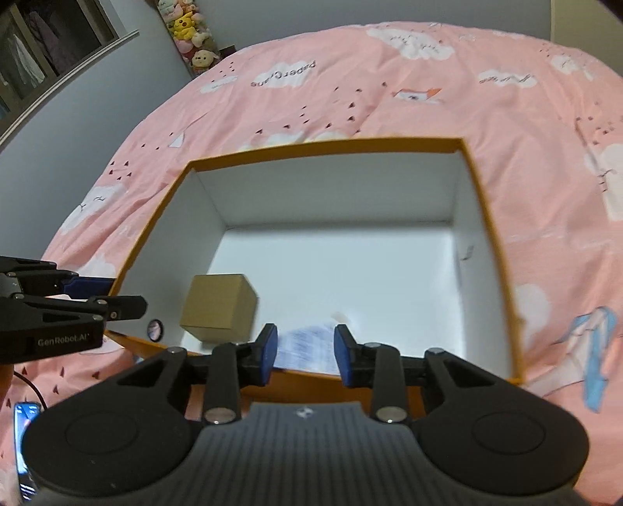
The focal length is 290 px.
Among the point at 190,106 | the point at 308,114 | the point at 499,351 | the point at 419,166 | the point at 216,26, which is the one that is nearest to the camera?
the point at 499,351

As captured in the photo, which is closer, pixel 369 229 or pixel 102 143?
pixel 369 229

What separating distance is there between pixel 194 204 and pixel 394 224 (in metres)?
0.225

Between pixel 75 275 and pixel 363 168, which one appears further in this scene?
pixel 363 168

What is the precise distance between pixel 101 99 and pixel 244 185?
5.098 feet

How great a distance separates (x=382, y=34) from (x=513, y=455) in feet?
2.804

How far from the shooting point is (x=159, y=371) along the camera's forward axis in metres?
0.081

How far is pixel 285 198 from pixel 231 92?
1.573 ft

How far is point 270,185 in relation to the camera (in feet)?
1.020

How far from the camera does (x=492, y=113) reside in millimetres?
303

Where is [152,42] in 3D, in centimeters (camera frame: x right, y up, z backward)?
(-103.7, 146.9, -132.7)

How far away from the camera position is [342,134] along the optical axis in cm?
40.5

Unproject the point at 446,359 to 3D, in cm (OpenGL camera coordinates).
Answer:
(4.6, -3.3, -8.5)

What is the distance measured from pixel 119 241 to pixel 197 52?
196.4 centimetres

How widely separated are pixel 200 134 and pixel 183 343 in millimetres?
428

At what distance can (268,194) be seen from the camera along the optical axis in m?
0.321

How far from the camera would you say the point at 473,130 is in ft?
0.936

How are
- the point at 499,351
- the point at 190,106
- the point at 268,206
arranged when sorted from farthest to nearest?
the point at 190,106 → the point at 268,206 → the point at 499,351

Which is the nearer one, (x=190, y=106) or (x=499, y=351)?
(x=499, y=351)

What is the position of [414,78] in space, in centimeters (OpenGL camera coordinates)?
(21.6, 36.8, -47.2)

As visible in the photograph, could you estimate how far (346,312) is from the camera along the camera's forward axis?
0.903 ft

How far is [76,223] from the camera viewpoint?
16.84 inches

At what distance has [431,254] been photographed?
28.5cm
